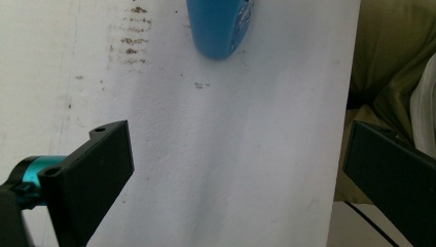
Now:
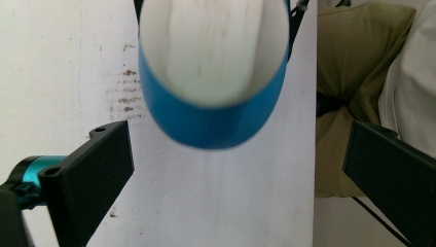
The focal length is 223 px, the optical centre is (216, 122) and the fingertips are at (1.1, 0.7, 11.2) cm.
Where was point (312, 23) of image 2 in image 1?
out of view
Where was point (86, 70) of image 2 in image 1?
[89, 0]
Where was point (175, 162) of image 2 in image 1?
[177, 121]
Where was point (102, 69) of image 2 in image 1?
[107, 1]
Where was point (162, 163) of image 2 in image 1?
[163, 119]
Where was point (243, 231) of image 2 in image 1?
[247, 215]
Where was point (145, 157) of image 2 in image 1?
[142, 111]
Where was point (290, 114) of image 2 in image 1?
[319, 85]
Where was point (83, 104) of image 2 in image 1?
[79, 38]
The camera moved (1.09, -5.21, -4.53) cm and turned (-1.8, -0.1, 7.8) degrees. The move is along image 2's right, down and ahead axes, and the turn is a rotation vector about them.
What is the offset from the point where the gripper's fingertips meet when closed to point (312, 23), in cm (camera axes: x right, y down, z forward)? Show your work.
In image 1: out of view, so can't triangulate
Estimated depth ≈ 28.5 cm
Right of the camera ≈ 12.3 cm
Down from the camera ≈ -12.8 cm
Offset = (right, down, depth) - fingertips = (12.3, -12.8, 28.5) - (1.1, 0.7, 11.2) = (11.2, -13.5, 17.3) cm
Would closing now pinch that exact spot? no
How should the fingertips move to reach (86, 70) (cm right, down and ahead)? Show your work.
In image 1: (89, 0)
Lens distortion: small
Corrected for the turn = (89, 0) rotated by (1.8, 0.1, -7.8) degrees = (71, 10)
Parallax in y = 10 - 70 = -60 px
Pixels from centre = 10 - 122 = -112 px
Depth = (focal length × move down - pixels from centre × move ahead) / parallax = (223 × (-5.21) - (-112) × (-4.53)) / (-60) = (-1161.83 - 507.36) / (-60) = -1669.19 / (-60) = 27.8 cm
Right of the camera ≈ -16.3 cm
Down from the camera ≈ -6.6 cm
Offset = (right, down, depth) - fingertips = (-16.3, -6.6, 27.8) - (1.1, 0.7, 11.2) = (-17.4, -7.3, 16.6) cm
Would closing now pinch that exact spot? no
